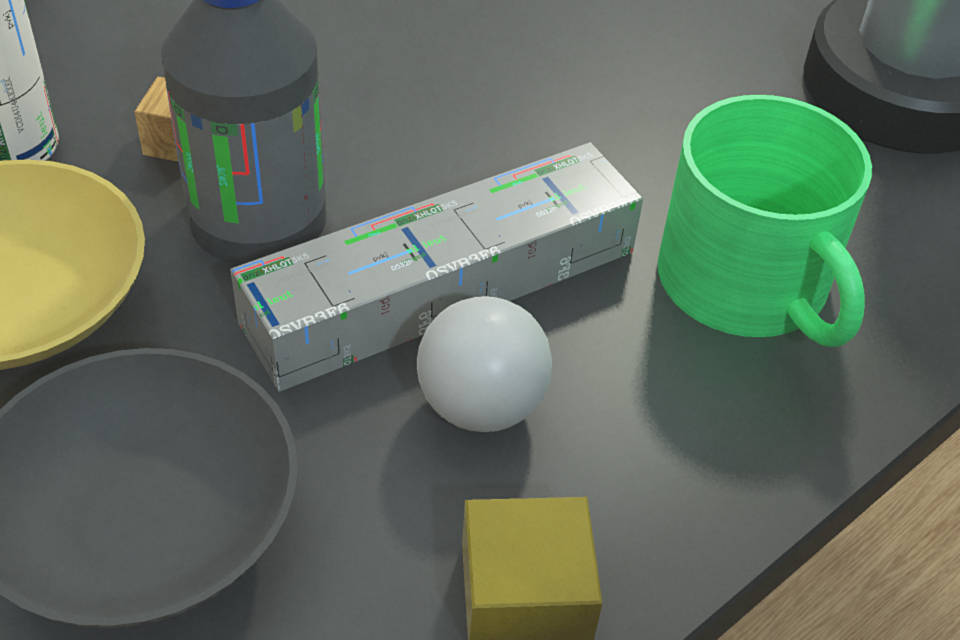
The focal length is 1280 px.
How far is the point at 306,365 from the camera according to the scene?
55.5 centimetres

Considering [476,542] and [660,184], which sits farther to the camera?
[660,184]

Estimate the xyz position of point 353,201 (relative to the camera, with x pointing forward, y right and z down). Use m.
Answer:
(0.641, -0.063, -0.059)

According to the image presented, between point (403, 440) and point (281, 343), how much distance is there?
6.6 cm

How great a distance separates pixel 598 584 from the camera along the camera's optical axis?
466 millimetres

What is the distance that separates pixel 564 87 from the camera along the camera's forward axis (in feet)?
2.329

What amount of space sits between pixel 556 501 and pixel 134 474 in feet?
0.569

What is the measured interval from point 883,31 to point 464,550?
0.369 metres

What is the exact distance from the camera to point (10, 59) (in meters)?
0.593

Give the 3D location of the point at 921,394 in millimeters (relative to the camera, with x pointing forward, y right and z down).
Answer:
(575, 198, 33)

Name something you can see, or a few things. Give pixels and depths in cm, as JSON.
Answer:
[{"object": "bowl", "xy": [138, 486], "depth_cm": 51.8}, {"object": "block", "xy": [530, 569], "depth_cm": 46.8}]

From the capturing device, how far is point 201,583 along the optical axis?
0.483 meters

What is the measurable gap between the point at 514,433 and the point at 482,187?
0.398ft

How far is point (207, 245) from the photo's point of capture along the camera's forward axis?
60.9 cm

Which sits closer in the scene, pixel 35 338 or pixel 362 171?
pixel 35 338

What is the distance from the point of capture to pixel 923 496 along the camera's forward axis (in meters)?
1.584

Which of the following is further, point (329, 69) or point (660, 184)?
point (329, 69)

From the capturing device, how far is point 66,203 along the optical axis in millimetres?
606
